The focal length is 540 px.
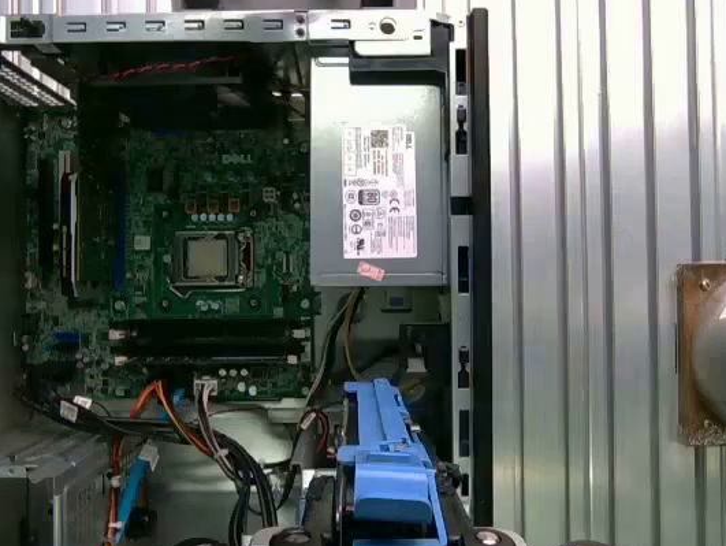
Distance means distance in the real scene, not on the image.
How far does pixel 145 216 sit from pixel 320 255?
212 mm

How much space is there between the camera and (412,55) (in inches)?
12.35

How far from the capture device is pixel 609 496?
0.467 metres

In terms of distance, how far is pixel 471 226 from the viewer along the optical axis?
0.310 meters

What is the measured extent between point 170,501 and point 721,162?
559mm

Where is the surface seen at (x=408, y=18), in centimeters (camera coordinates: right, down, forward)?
(2.5, -14.4, 31.0)

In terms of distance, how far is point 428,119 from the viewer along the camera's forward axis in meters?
0.321

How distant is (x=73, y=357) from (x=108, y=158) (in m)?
0.170

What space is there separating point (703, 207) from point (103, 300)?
1.718 feet

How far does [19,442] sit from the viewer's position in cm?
37.7

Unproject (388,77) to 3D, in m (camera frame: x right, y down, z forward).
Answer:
(0.015, -0.115, 0.321)

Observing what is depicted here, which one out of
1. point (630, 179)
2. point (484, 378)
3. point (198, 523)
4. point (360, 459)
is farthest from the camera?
point (630, 179)

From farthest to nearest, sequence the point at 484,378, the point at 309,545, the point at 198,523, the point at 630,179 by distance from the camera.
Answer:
the point at 630,179 > the point at 198,523 > the point at 484,378 > the point at 309,545

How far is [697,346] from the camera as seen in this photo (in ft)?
1.492

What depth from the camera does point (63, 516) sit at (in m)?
0.326

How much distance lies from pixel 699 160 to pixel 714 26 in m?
0.120

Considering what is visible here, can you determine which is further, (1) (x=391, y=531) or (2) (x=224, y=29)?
(2) (x=224, y=29)

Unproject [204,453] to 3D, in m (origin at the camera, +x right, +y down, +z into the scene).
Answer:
(-0.123, 0.140, 0.413)

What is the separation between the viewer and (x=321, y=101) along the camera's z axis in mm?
322

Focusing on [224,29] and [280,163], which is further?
[280,163]

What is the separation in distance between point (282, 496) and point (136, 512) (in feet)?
0.384

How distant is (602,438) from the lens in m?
0.469

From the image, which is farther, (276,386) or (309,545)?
(276,386)
